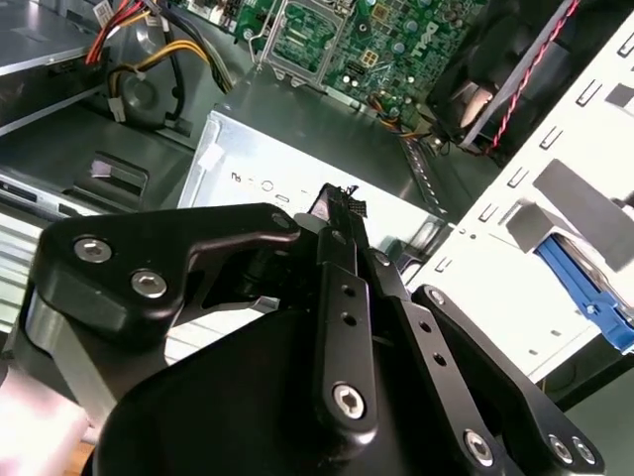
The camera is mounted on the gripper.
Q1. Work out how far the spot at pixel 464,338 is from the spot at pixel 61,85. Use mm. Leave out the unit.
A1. 295

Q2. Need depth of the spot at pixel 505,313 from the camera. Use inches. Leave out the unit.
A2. 18.3

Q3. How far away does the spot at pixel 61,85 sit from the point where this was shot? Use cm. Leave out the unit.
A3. 26.3

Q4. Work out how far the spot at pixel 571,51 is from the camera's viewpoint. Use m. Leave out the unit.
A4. 0.167

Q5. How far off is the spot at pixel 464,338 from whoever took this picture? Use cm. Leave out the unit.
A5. 10.5

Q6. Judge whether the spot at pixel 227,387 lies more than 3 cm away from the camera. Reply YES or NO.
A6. YES

